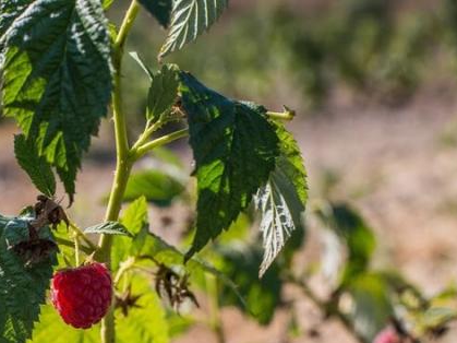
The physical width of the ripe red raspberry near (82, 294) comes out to 22 millimetres.
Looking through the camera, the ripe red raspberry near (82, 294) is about 472 millimetres away.
